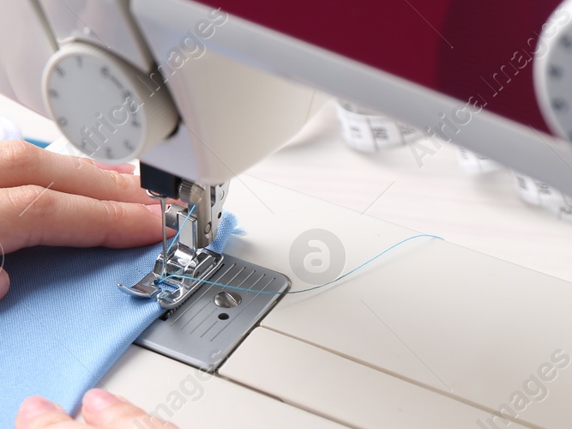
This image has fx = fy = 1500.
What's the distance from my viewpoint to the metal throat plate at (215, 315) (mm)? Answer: 388 millimeters
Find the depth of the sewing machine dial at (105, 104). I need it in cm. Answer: 34.2 centimeters
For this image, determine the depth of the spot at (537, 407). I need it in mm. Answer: 364 millimeters
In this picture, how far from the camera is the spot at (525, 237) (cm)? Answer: 47.1 centimeters
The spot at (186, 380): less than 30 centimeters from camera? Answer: no
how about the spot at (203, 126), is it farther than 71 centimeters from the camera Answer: no
